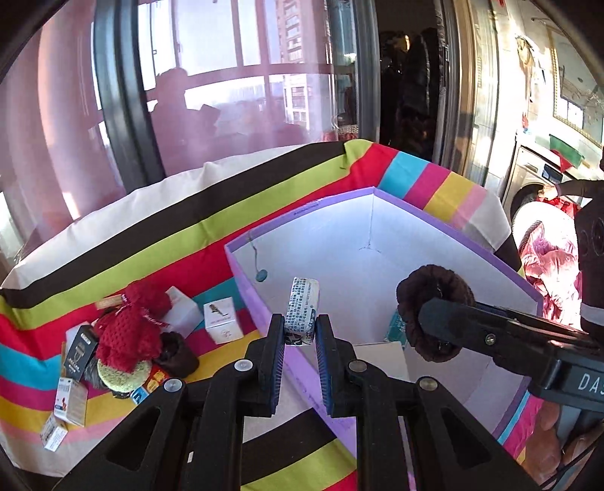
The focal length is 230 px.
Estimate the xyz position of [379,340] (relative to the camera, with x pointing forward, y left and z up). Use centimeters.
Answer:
(26.7, -10.1, -9.8)

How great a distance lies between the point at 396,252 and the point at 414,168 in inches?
5.58

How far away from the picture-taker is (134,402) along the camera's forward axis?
0.671 ft

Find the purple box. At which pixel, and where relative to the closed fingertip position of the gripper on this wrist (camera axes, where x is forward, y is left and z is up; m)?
[446,232], offset (0.123, -0.188, 0.071)

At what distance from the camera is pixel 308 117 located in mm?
548

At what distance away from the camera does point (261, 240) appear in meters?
0.275

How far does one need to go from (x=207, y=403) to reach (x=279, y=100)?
601 millimetres

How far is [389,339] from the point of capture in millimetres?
240

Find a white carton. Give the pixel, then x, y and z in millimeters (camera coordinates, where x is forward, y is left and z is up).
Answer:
(223,325), at (259, 89, -76)

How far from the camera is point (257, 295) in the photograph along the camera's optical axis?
0.187 metres

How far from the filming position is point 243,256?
266 millimetres

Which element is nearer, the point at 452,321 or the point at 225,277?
the point at 452,321

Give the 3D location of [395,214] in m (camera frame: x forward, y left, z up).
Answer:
(0.317, -0.142, 0.068)

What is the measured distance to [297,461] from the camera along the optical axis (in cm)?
16.7

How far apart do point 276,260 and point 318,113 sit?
1.609 feet

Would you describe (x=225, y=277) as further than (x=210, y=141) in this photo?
No

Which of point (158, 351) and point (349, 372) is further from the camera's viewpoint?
point (158, 351)

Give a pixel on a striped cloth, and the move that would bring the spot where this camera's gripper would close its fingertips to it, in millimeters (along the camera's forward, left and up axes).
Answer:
(181, 234), offset (206, 185, 77)

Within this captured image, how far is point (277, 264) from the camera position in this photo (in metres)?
0.312

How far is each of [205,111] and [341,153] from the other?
29.2cm
